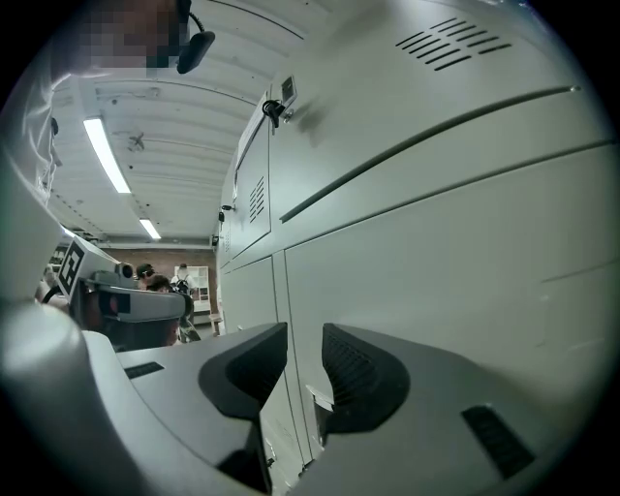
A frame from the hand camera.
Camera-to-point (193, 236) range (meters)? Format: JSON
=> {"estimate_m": 3.793}
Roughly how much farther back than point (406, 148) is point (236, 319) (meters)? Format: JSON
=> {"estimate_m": 0.283}
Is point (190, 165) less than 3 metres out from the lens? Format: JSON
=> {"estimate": true}
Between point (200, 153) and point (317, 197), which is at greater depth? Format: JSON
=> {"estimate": "point (200, 153)"}
